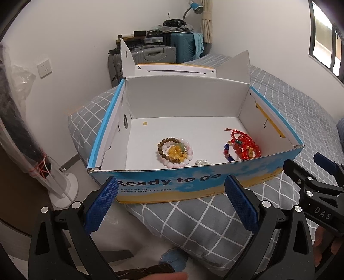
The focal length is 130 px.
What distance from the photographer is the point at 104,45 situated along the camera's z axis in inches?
24.74

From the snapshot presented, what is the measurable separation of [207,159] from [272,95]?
765 mm

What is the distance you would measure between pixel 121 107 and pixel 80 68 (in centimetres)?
71.5

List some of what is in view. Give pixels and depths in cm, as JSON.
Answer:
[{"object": "open cardboard box", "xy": [167, 182], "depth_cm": 14.7}]

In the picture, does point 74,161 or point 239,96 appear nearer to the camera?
point 239,96

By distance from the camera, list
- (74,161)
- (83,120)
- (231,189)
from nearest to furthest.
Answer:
(231,189), (83,120), (74,161)

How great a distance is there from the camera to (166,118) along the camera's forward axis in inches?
14.01

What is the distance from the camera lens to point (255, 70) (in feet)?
2.762

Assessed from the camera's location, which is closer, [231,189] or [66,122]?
[231,189]

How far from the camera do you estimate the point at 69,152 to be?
80.5cm

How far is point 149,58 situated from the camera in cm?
70.1

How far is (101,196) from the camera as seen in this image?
7.8cm

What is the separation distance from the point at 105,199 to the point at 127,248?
0.752 metres

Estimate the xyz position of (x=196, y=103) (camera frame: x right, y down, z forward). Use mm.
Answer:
(66, -100, 339)

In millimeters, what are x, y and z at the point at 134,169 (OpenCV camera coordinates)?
(-72, 55, 250)

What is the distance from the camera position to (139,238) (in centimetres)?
58.8

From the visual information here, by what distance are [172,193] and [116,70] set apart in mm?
814

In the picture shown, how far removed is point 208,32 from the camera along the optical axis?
2.872 feet
